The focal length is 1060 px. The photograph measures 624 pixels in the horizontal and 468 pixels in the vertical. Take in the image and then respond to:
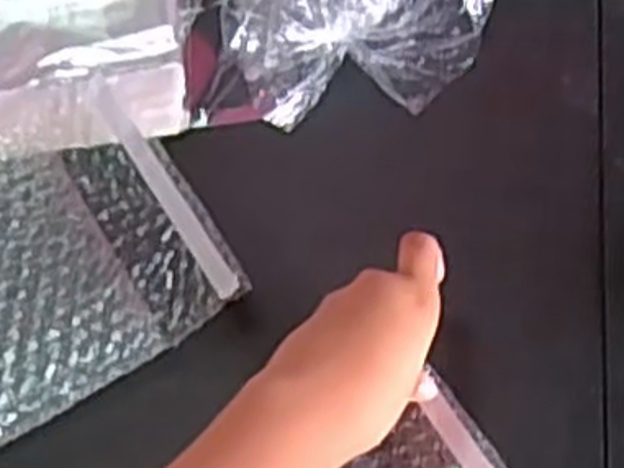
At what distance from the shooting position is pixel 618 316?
0.56 metres

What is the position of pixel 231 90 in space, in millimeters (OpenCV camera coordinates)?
(-47, -86, 659)

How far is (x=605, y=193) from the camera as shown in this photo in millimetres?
601

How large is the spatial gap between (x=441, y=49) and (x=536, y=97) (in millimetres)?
66

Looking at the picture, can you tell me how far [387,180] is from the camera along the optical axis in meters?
0.62

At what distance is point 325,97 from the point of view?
0.65 metres

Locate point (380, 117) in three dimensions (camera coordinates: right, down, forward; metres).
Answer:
(0.042, -0.070, 0.640)

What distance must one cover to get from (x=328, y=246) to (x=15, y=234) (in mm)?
169

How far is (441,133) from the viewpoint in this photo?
0.63m

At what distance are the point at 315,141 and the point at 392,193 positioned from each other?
0.06m

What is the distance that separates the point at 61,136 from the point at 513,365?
29.3 cm

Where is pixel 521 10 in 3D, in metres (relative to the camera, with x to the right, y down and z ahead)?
(0.133, -0.143, 0.669)

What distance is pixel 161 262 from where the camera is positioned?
23.19 inches

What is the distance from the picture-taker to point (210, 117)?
0.65m

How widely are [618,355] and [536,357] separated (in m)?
0.04

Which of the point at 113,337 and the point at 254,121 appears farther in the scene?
the point at 254,121

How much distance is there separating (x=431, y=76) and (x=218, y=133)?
133 millimetres

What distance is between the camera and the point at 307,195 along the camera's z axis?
0.61 metres

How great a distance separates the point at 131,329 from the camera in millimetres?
571
